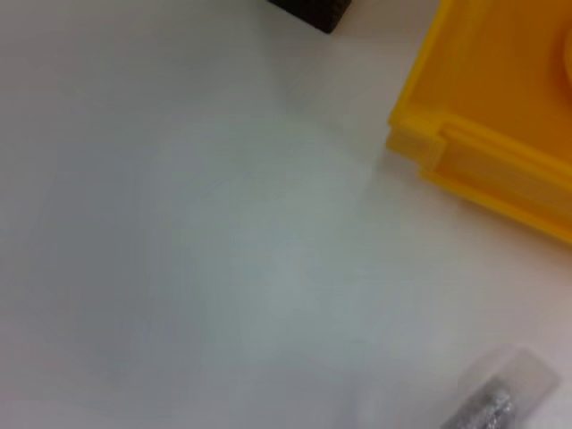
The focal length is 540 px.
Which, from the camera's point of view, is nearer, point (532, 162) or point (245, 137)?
point (532, 162)

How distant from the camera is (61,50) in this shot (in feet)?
0.72

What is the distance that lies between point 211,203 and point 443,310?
95 mm

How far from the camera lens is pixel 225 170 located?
209 millimetres

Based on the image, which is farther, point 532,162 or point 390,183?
point 390,183

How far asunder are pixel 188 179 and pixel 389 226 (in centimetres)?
7.9

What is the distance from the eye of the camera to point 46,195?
0.21 meters

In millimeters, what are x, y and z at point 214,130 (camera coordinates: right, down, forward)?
(-30, -34, 213)

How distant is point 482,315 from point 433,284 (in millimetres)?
20

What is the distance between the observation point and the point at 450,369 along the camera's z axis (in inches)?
7.59

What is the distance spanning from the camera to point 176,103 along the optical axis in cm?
21.5

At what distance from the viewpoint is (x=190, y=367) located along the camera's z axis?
193 mm

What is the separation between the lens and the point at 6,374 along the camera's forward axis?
192 mm

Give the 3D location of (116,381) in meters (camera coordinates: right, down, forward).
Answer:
(-0.062, 0.058, 0.192)

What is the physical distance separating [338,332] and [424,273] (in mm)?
38

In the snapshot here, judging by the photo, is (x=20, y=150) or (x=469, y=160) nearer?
(x=469, y=160)

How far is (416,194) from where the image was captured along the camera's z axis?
20.7cm

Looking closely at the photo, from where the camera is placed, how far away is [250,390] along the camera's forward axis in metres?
0.19

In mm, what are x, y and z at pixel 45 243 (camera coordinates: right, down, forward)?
(-92, 10, 203)

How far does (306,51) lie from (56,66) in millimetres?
100

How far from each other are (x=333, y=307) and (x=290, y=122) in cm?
7.4
